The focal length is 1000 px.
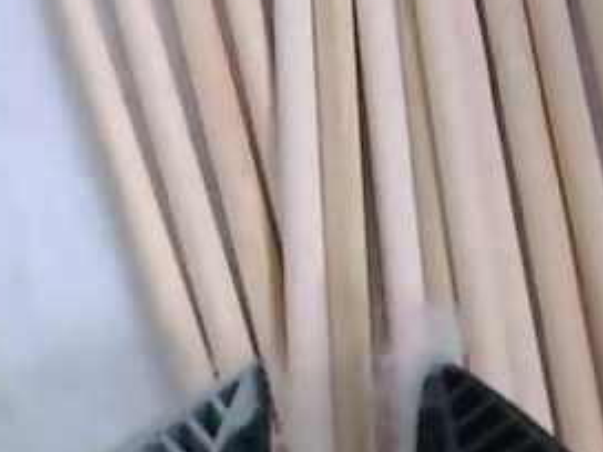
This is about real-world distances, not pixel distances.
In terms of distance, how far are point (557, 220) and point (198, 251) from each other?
5.1 centimetres

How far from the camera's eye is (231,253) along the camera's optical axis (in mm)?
148

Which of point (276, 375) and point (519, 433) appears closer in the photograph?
point (519, 433)

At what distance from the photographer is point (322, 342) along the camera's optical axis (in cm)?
14.0

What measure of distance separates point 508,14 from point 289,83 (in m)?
0.033

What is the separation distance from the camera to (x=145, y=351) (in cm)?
14.5

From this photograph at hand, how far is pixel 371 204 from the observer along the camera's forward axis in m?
0.146

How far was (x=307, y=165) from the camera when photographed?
145 millimetres

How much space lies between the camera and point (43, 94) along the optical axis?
0.153 meters

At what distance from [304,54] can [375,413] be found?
5.3cm

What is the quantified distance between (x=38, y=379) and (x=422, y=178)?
0.062 meters

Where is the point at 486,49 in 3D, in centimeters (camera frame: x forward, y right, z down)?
(14.7, 2.7, -2.6)

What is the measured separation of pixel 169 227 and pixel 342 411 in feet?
0.122

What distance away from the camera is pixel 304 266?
0.141 meters

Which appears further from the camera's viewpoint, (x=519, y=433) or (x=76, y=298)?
(x=76, y=298)

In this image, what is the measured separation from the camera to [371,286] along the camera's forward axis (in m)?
0.143

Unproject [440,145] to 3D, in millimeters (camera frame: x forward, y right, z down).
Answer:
(144, 20, -12)

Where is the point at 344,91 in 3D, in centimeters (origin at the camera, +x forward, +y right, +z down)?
(14.6, 0.6, -2.0)

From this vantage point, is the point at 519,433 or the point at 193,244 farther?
the point at 193,244

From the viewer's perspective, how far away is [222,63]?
150mm
